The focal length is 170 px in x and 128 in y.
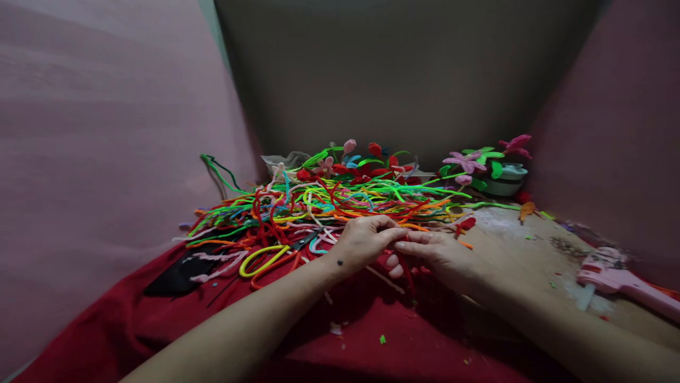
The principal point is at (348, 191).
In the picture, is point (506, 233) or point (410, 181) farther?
point (410, 181)

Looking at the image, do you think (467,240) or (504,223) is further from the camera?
(504,223)

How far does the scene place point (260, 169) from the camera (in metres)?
0.558

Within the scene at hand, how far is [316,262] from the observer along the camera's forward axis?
198 millimetres

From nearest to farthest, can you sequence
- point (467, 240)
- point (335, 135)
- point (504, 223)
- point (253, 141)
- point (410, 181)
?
point (467, 240), point (504, 223), point (410, 181), point (253, 141), point (335, 135)

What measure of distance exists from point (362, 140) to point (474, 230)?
1.581 feet

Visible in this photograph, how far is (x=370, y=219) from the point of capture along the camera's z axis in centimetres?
22.0

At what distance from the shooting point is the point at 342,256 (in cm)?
19.0

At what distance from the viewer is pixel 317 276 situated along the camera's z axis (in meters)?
0.183

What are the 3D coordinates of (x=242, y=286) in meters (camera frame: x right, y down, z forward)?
(-0.163, 0.194, 0.258)

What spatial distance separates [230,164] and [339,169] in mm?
284

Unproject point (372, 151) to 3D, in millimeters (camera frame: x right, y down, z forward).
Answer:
(61, -134, 432)

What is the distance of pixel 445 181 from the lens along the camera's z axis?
46.8 cm

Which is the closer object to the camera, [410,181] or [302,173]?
[302,173]

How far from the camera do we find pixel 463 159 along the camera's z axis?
41.0 cm

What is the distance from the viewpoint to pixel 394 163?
42.9 centimetres

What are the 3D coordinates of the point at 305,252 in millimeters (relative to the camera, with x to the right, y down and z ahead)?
(-79, 149, 306)

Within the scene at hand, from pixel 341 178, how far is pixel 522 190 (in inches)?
18.14

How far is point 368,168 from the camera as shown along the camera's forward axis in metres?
0.454

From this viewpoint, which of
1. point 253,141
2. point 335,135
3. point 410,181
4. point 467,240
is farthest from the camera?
point 335,135

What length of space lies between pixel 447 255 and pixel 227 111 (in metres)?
0.590

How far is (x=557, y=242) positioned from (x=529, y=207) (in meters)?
0.118

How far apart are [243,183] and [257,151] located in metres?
0.155
